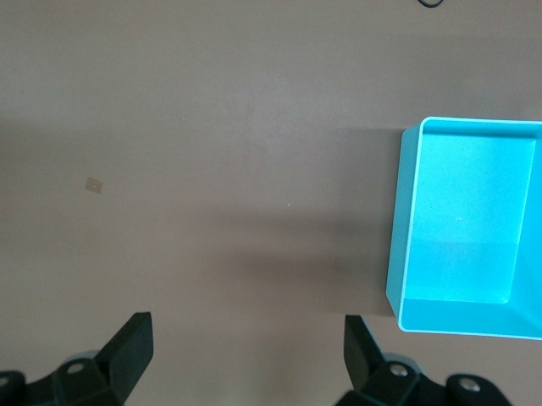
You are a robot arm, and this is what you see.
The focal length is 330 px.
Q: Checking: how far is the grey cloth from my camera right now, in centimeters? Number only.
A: no grey cloth in this image
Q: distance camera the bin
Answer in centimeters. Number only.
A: 48.1
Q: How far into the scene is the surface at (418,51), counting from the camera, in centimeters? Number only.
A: 52.6
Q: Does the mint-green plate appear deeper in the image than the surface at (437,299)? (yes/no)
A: no mint-green plate in view
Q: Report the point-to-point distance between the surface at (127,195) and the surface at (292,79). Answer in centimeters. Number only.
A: 35.3
